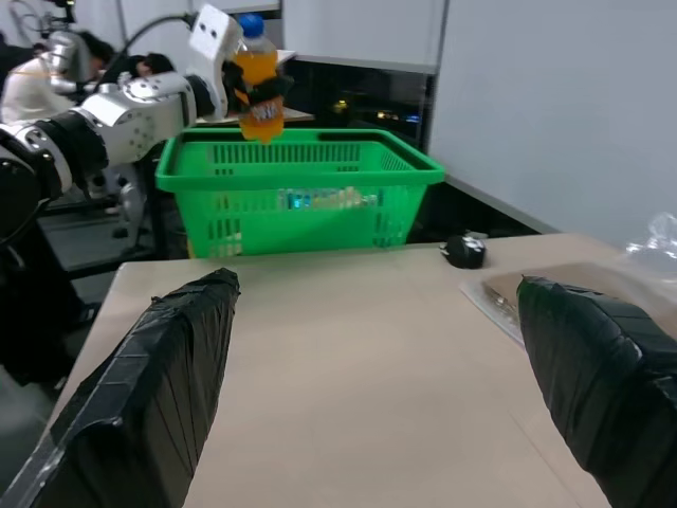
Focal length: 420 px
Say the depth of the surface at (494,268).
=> roughly 0.580 m
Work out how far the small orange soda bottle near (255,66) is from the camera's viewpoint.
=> roughly 0.460 m
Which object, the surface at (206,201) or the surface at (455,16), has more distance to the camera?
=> the surface at (455,16)
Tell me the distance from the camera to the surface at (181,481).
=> roughly 0.068 m
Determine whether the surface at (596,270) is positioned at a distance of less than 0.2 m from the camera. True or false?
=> false
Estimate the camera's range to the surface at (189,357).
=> roughly 0.072 m
